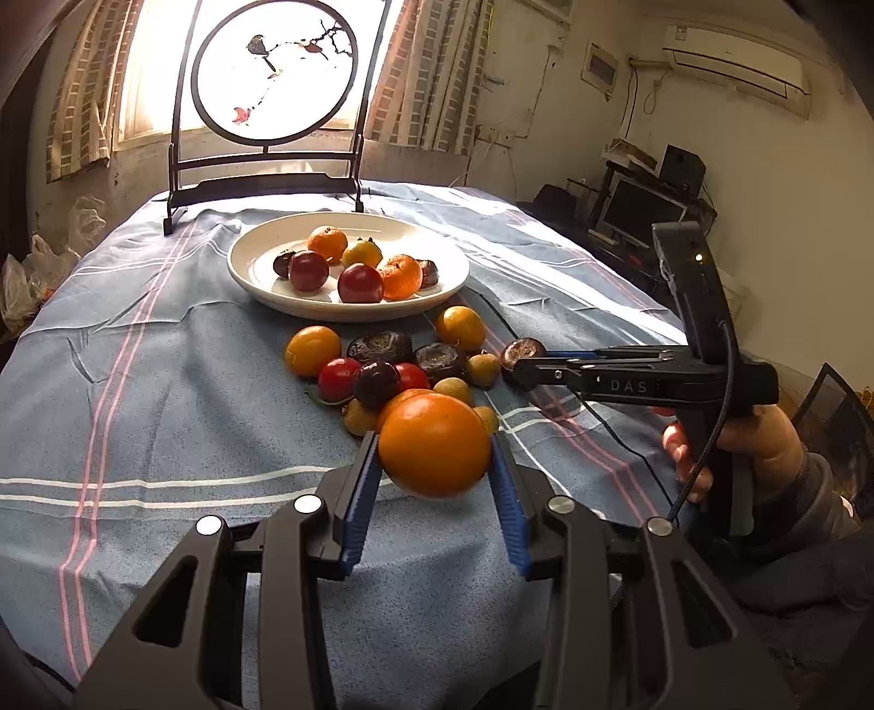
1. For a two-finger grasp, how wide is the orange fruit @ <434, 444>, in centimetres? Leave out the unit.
3.7
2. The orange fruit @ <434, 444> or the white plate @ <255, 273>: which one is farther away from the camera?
white plate
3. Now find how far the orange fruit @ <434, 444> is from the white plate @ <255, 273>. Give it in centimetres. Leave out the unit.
28.7
